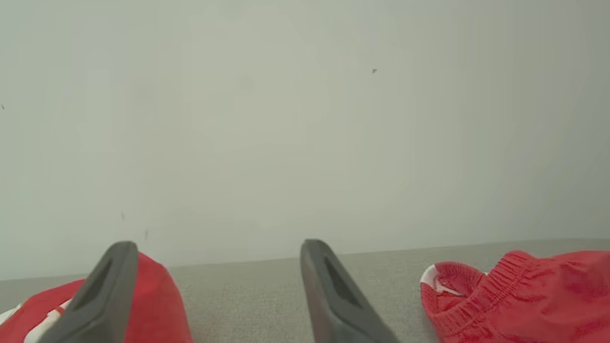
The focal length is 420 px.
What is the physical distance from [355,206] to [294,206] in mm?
85

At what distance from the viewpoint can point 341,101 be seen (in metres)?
0.589

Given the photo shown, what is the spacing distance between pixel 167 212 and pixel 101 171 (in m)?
0.120

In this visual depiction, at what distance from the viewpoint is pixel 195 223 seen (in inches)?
24.45

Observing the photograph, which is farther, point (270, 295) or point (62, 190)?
point (62, 190)

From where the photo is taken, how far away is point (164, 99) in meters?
0.596

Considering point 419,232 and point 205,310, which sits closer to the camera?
point 205,310

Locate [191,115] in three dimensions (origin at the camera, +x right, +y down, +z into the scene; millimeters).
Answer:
(-160, -80, 598)

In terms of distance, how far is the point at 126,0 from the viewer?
0.577 m

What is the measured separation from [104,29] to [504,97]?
20.92 inches

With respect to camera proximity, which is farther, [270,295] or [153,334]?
[270,295]

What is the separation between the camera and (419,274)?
0.439 m

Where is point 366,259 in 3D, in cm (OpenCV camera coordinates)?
(7.1, 10.3, 49.1)

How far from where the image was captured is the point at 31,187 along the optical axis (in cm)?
61.8

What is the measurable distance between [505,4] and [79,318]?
60.2 cm

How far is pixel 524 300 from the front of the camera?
0.927 ft

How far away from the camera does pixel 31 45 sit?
586 mm

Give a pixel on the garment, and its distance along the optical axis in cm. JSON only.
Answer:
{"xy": [149, 337], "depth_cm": 25.0}
